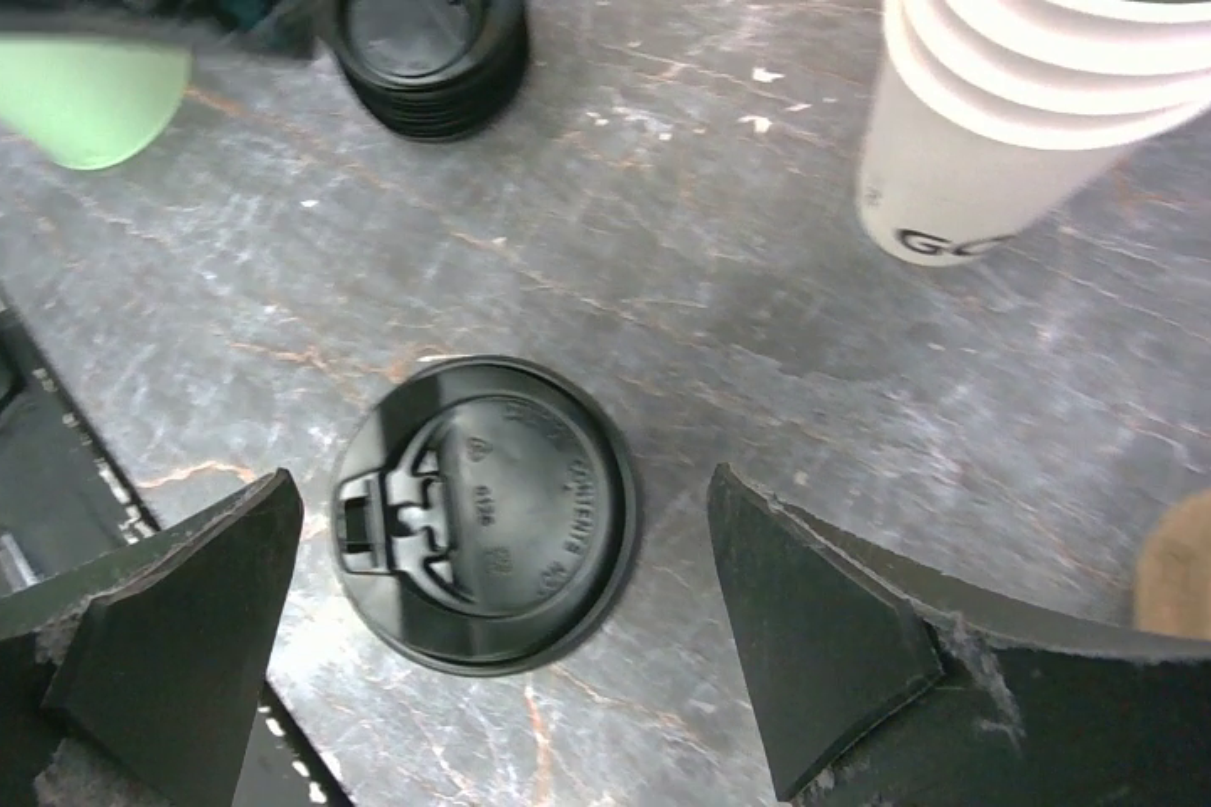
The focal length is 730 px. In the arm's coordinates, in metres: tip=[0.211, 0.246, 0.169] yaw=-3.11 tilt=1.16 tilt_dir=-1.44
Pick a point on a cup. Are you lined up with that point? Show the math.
Cup: at (84, 93)
Spot straight below the gripper: (542, 512)
Offset right in the picture ≈ -0.246 m
Offset up in the picture ≈ 0.226 m
Picture right, in the arm's axes = (cos(yaw), sin(yaw)) = (cos(-3.11), sin(-3.11)) = (-1.000, -0.032)
Picture up, in the arm's axes = (-sin(yaw), cos(yaw)) = (0.032, -1.000)
Move = offset right * picture right + offset up * picture up = -0.246 * (-1.000, -0.032) + 0.226 * (0.032, -1.000) = (0.253, -0.218) m
Goal = tip + move = (0.211, 0.246) + (0.253, -0.218) = (0.464, 0.028) m
Length of the move = sqrt(0.253^2 + (-0.218)^2) = 0.334 m
Lined up (within 0.02 m)? 0.334 >= 0.02, so no
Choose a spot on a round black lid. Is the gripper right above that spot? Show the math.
Round black lid: at (485, 486)
Spot straight below the gripper: (542, 512)
Offset right in the picture ≈ -0.016 m
Offset up in the picture ≈ 0.007 m
Picture right, in the arm's axes = (cos(yaw), sin(yaw)) = (cos(-3.11), sin(-3.11)) = (-1.000, -0.032)
Picture up, in the arm's axes = (-sin(yaw), cos(yaw)) = (0.032, -1.000)
Move = offset right * picture right + offset up * picture up = -0.016 * (-1.000, -0.032) + 0.007 * (0.032, -1.000) = (0.016, -0.006) m
Goal = tip + move = (0.211, 0.246) + (0.016, -0.006) = (0.227, 0.240) m
Length of the move = sqrt(0.016^2 + (-0.006)^2) = 0.017 m
Lined up (within 0.02 m)? 0.017 < 0.02, so yes
